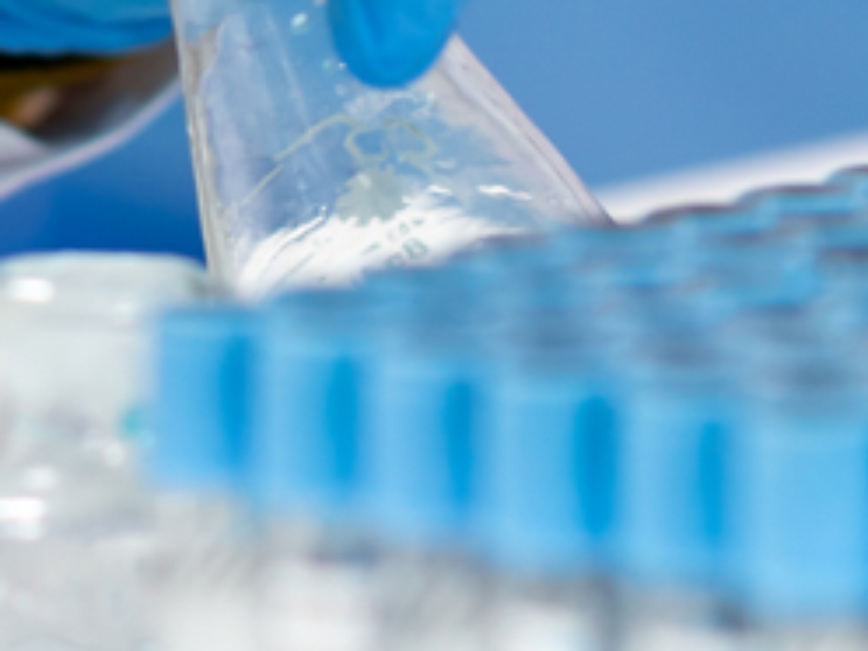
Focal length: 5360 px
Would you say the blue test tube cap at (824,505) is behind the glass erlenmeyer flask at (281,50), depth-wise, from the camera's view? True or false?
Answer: False
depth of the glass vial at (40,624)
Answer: Approx. 68.9 cm
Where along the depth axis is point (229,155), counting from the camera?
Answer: Approx. 74.6 cm
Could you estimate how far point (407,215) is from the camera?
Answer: Approx. 75.2 cm
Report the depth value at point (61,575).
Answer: Approx. 69.0 cm
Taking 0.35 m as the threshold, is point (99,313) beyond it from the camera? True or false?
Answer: True
